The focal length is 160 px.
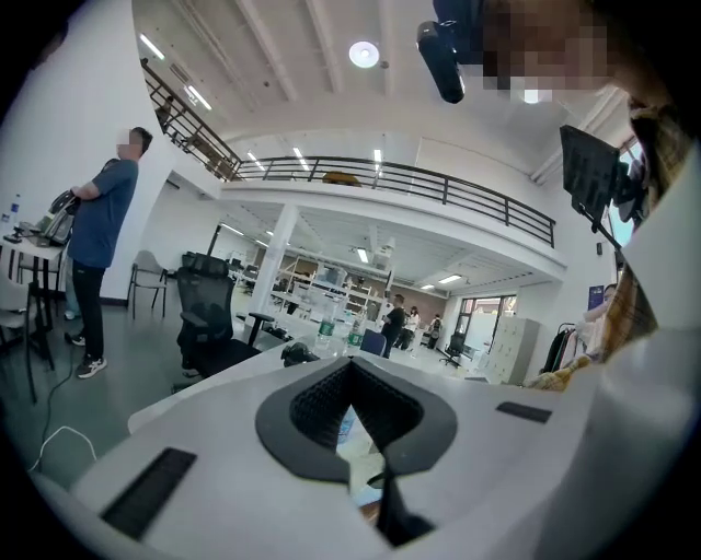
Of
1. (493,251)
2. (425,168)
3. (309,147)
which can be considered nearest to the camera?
(493,251)

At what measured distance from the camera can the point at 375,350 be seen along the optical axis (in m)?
1.308

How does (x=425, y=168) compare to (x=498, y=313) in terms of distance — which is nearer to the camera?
(x=425, y=168)

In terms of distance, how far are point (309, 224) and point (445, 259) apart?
3556 millimetres

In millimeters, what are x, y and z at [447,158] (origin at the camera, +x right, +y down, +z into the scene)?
(2063, -2483, 2718)

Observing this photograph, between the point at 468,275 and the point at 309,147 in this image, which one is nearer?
the point at 468,275

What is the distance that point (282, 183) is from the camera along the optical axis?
276.9 cm

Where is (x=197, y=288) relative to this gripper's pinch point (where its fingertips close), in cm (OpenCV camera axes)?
(-114.8, 3.6, 88.7)

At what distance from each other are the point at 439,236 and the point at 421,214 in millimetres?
441

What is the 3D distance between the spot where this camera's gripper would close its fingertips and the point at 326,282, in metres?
2.421

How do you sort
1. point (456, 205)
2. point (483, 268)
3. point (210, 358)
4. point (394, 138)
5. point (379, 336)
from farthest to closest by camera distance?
point (394, 138)
point (483, 268)
point (456, 205)
point (379, 336)
point (210, 358)

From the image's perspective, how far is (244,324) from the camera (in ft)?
8.897

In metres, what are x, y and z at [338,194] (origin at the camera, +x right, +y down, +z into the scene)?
(-0.155, -1.339, 2.518)

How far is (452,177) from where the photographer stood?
2.422m

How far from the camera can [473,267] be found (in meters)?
3.496

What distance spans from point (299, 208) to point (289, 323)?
6.661 feet

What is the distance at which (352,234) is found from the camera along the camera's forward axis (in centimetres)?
418.0

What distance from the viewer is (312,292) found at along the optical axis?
8.402 feet

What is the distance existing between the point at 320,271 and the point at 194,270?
171.5 centimetres

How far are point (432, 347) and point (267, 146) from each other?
10296 mm

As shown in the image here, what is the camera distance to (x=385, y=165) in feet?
8.958

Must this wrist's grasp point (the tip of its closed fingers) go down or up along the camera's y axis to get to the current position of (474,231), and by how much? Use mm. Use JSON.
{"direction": "up", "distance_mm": 744}

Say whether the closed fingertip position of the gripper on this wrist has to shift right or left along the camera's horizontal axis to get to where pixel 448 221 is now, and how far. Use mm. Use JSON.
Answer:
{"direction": "right", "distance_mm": 1498}

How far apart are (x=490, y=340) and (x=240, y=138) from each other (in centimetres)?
968.5

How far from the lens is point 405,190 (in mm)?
2607

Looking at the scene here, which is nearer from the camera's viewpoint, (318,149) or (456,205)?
(456,205)

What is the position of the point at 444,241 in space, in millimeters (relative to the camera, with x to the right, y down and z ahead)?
(1503, -558, 2369)
